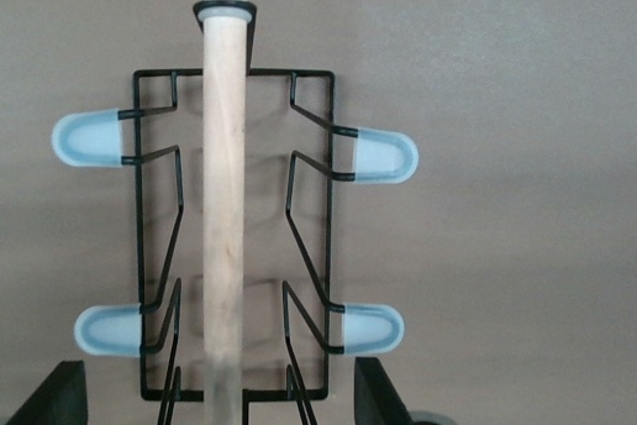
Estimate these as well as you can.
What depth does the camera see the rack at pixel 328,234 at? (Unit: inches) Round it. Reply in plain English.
Seen from the camera, the rack at pixel 328,234 lies at a depth of 13 inches.
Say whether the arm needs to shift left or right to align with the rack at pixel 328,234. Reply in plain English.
The lateral correction needed for the rack at pixel 328,234 is to the right.
